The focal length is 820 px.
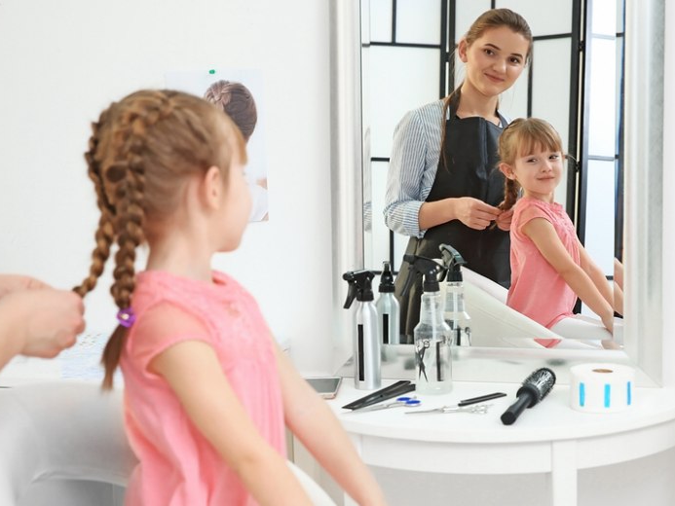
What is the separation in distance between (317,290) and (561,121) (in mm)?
615

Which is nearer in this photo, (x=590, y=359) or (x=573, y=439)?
(x=573, y=439)

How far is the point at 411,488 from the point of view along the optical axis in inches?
71.0

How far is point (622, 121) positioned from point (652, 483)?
0.76 metres

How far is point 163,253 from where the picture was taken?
869 millimetres

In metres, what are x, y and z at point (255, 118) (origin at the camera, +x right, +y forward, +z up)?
(-0.17, 1.75, 0.29)

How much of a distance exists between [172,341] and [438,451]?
0.71 m

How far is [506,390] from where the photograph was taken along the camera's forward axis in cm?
159

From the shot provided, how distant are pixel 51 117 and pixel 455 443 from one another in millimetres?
1150

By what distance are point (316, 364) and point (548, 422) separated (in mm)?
582

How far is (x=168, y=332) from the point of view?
2.68 feet

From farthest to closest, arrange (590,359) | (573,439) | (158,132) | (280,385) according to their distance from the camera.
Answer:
(590,359)
(573,439)
(280,385)
(158,132)

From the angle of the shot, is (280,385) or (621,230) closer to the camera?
(280,385)

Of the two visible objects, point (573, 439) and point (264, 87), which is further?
point (264, 87)

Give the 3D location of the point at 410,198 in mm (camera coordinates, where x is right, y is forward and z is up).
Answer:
(150, 1681, 113)

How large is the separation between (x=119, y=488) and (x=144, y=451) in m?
0.15

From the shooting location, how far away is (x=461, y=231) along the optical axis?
1.65 meters

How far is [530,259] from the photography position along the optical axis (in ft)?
5.35

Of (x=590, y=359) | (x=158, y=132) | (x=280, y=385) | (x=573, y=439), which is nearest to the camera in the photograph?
(x=158, y=132)

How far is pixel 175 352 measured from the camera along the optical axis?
2.65 feet

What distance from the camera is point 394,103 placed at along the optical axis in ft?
5.45

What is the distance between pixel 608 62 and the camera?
5.09ft

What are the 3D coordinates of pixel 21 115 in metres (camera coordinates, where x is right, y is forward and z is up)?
(-0.71, 1.86, 0.31)
